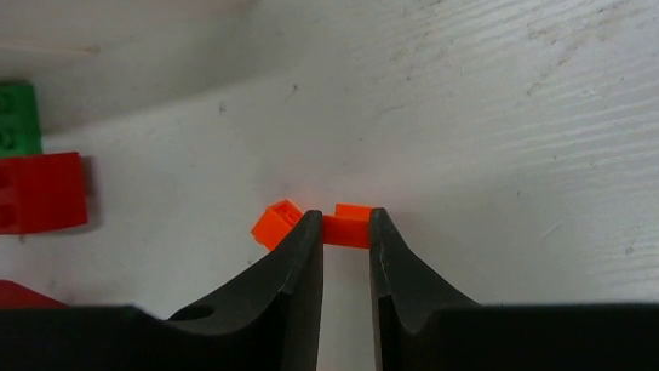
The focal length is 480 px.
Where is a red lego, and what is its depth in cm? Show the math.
Position in the image: (27, 195)
Edges: (25, 156), (32, 233)
Size in the image = √((32 − 25)² + (233 − 156)²) = 77 px
Real size ≈ 3.2 cm
Distance = focal length × real size / size in the image = 480 × 3.2 / 77 = 19.9 cm
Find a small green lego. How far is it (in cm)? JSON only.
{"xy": [7, 132], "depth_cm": 21.0}
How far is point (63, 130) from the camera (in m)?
0.216
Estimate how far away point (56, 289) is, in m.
0.227
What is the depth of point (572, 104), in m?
0.158
